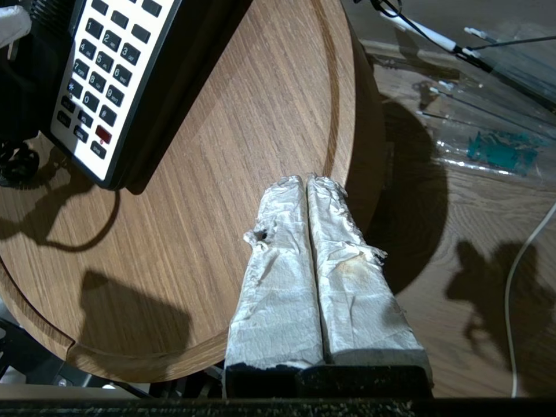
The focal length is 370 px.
Which has more distance from the camera: the point at 403,80 or the point at 122,347?
point at 403,80
In terms of distance to the camera, which is greater: the point at 196,182 or the point at 456,224?
point at 456,224
Would you say the point at 172,22 lies more than 0.4 meters from where the camera is?
Nope.
Can you tell me which is farther away, the point at 464,283 or the point at 265,306?
point at 464,283
